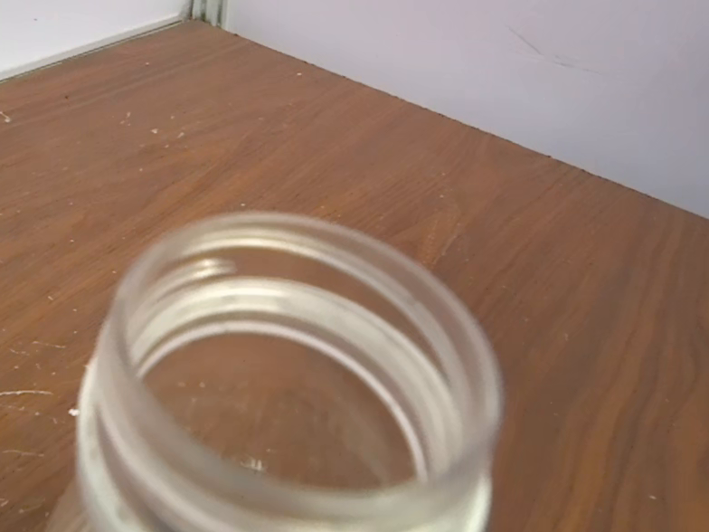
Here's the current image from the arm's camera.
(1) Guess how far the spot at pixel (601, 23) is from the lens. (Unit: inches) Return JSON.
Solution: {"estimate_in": 22.4}
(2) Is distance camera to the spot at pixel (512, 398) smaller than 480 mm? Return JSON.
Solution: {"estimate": true}
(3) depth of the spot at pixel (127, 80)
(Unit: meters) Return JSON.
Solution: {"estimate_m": 0.540}
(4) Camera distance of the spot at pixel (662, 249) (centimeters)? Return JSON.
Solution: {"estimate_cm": 50.1}
